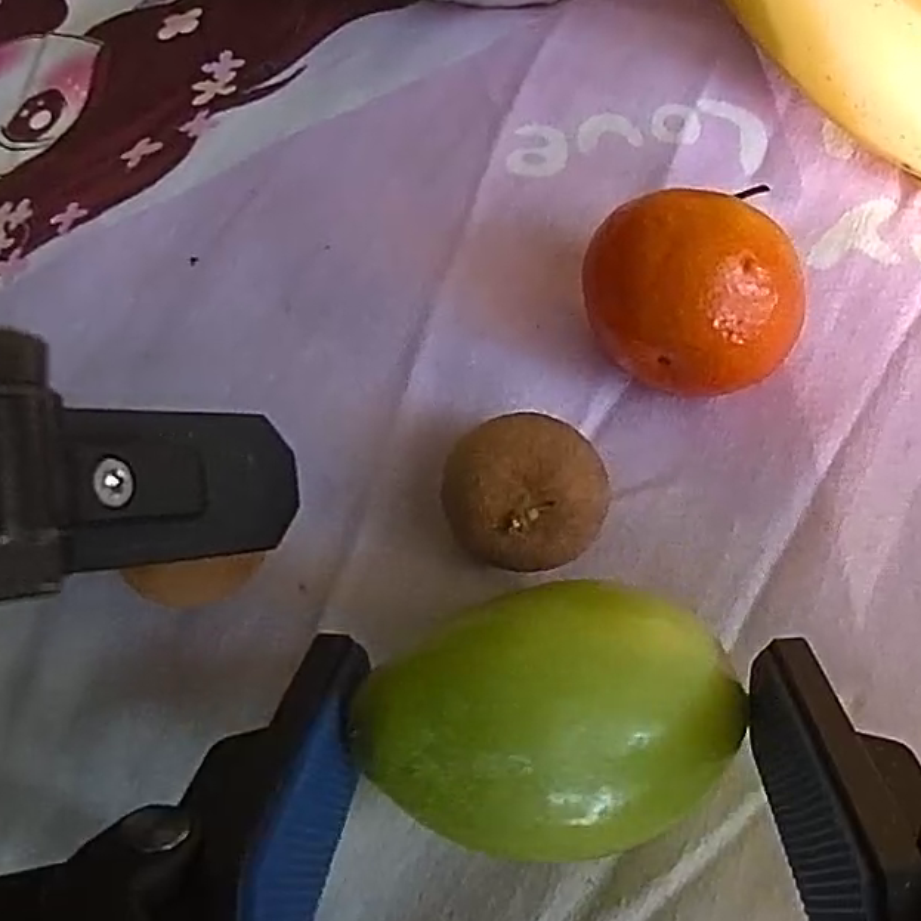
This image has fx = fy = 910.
[request] Would pushing the brown longan at [521, 478] to the left, as seen from the camera, move it toward the tangerine at [694, 284]?
[reply] No.
[request] With the origin at the brown longan at [521, 478] and x increasing to the right in the image, is the tangerine at [694, 284]'s x coordinate negative or positive?
[reply] Positive.
